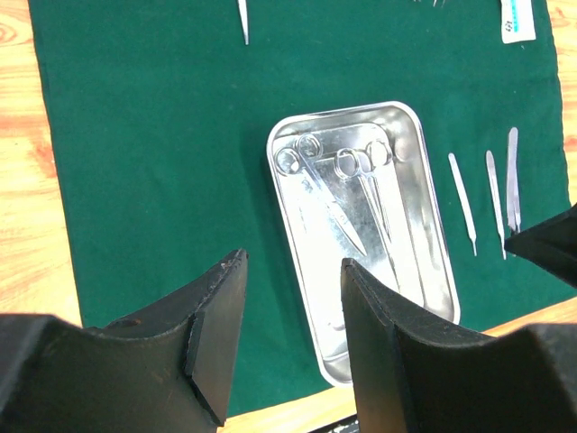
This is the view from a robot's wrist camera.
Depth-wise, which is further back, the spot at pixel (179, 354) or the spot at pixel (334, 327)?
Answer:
The spot at pixel (334, 327)
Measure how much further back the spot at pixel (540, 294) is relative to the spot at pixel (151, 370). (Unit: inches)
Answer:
15.9 inches
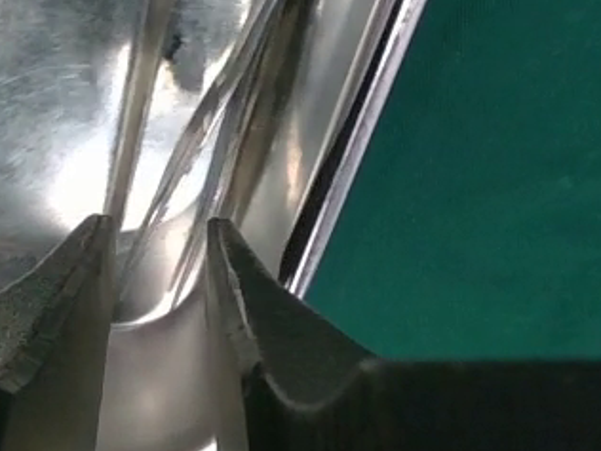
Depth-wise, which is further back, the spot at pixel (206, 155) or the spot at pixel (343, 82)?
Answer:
The spot at pixel (206, 155)
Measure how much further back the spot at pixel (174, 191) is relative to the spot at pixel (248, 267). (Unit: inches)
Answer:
2.5 inches
